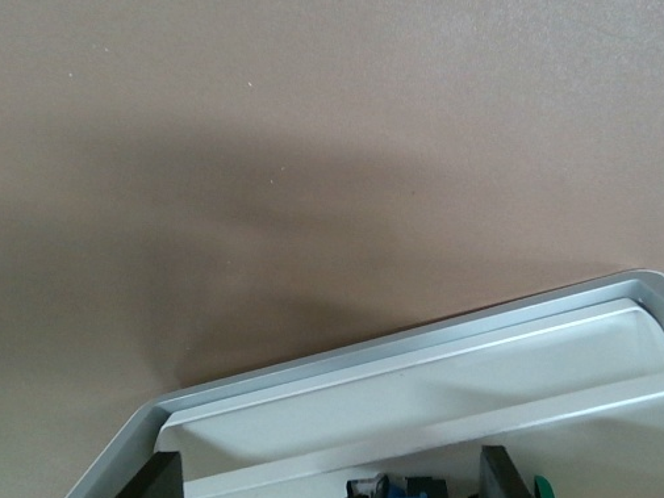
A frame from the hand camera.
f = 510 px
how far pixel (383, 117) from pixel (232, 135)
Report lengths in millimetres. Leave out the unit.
73
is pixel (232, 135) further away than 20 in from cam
No
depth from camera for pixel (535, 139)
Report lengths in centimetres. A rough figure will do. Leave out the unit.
23
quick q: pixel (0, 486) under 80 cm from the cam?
Yes
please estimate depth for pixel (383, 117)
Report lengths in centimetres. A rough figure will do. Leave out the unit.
23
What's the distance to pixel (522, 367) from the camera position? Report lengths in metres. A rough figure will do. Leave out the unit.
0.24
